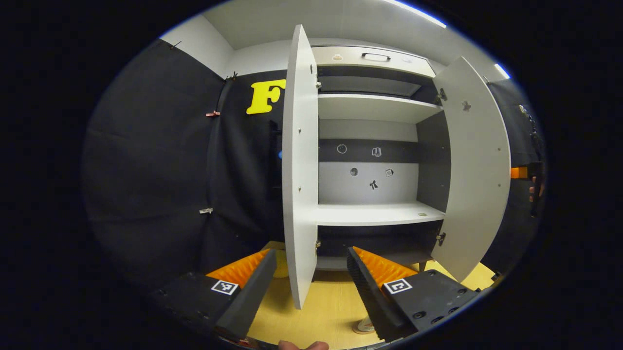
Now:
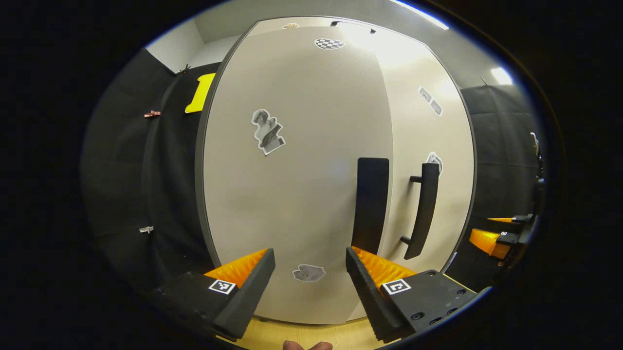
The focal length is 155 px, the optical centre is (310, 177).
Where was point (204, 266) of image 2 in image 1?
[256, 244]
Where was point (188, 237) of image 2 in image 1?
[247, 217]
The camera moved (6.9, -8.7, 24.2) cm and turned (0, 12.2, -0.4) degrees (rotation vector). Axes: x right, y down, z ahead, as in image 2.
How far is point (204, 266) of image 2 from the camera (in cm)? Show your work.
In image 1: (256, 244)
Lens distortion: too large to triangulate
Depth ≈ 65.3 cm
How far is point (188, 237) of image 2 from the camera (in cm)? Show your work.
In image 1: (247, 217)
Lens distortion: too large to triangulate
Depth ≈ 62.6 cm
